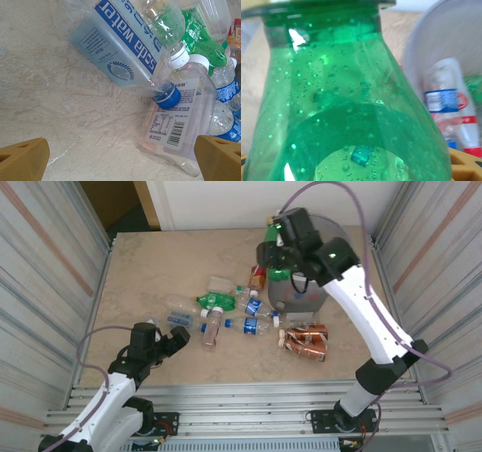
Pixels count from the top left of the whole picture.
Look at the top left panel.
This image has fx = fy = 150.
EE vertical move in image to aim at the white cap at (199, 61) = Up.
hand lateral shift for the white cap at (199, 61) = Right by 11 cm.
tool tip to the white cap at (199, 61) along axis = 13 cm.
